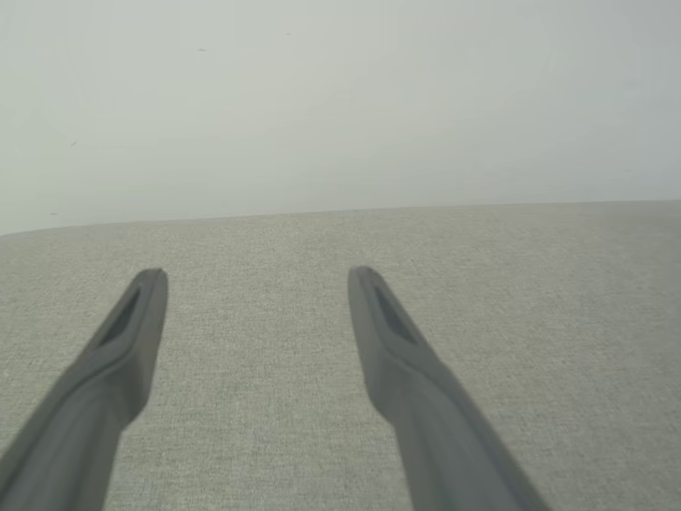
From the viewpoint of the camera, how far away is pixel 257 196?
71.2 centimetres

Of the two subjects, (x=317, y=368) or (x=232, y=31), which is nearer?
(x=317, y=368)

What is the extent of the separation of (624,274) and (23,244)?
562 mm

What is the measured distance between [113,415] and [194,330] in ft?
0.82

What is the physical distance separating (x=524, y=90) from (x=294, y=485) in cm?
63.4

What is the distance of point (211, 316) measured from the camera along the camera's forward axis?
32.8cm

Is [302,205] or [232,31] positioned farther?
[302,205]

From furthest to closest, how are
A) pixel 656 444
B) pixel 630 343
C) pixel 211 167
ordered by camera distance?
pixel 211 167
pixel 630 343
pixel 656 444

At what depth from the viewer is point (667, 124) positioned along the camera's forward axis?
2.376 ft

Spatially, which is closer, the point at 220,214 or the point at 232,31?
the point at 232,31

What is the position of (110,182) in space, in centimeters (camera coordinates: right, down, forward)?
(-36.0, -11.6, 67.7)

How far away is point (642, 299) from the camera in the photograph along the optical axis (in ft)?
1.17

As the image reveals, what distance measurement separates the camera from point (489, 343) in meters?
0.31

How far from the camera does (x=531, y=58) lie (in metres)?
0.66

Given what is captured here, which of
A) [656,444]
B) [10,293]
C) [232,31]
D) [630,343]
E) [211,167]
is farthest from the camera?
[211,167]

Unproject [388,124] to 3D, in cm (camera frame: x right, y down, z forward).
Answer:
(6.8, -19.2, 67.9)

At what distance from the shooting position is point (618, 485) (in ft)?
0.77

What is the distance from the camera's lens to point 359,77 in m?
0.64

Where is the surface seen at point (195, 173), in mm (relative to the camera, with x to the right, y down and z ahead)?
(-222, -127, 683)

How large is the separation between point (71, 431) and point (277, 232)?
0.40 metres

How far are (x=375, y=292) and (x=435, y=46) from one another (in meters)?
0.62

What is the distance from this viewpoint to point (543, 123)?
2.303ft

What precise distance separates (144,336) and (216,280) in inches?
11.67
